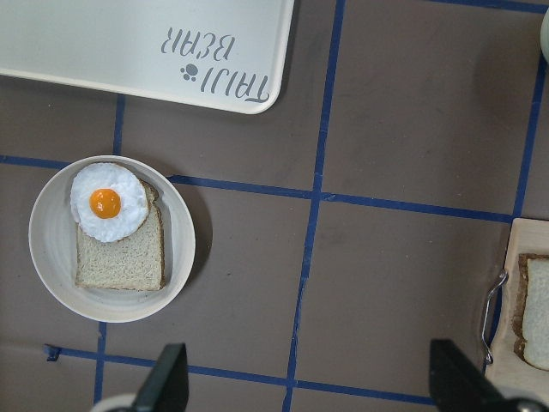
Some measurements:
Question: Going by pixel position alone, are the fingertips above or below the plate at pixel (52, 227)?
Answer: Below.

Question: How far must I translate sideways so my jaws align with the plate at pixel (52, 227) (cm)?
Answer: Left by 28.5 cm.

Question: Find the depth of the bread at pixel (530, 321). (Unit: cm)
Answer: About 45.7 cm.

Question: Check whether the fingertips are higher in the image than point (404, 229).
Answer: No.

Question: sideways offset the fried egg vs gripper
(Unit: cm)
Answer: Left by 20.5 cm.

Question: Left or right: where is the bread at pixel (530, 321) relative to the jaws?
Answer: Right.

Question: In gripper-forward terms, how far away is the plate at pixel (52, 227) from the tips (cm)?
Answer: About 32.6 cm.

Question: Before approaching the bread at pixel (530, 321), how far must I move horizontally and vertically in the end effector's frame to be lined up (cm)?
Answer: Right by 28.0 cm and down by 10.8 cm.

